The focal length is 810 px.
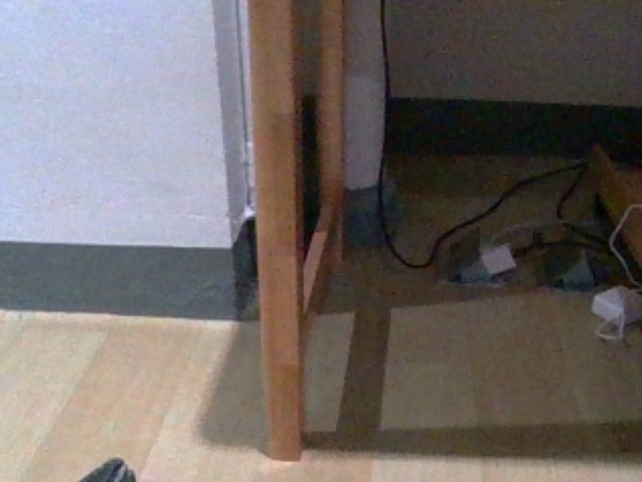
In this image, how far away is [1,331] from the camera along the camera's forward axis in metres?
1.105

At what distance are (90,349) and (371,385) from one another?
1.213 ft

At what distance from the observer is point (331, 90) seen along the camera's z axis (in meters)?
1.178

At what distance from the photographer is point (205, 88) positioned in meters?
1.078

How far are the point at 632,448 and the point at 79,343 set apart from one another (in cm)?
70.3

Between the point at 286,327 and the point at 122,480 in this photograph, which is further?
the point at 286,327

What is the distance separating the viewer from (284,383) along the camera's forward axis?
2.705 feet

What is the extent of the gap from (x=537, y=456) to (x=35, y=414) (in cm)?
57.2

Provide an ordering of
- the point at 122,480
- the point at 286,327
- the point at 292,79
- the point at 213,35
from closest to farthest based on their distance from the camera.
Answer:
the point at 122,480 < the point at 292,79 < the point at 286,327 < the point at 213,35

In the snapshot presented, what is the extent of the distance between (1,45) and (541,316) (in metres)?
0.791

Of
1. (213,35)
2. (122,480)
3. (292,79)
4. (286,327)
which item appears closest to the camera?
(122,480)

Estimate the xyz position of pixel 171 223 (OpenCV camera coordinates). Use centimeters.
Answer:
(-20.9, -2.2, 116.9)

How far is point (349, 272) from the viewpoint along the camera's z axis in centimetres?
124.0

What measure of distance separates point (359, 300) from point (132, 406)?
364 millimetres

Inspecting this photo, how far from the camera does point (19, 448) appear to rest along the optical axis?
0.884 m

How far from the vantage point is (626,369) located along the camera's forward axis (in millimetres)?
1003

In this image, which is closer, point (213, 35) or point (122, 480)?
point (122, 480)

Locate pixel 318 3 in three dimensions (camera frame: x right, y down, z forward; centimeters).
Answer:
(0.0, -32.1, 114.2)

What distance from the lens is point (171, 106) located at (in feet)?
3.585

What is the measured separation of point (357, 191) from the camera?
1.299 metres

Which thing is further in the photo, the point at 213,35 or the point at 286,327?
the point at 213,35

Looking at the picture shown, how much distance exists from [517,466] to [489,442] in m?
0.047

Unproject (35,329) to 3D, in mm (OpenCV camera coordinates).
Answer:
(-382, 120, 1109)
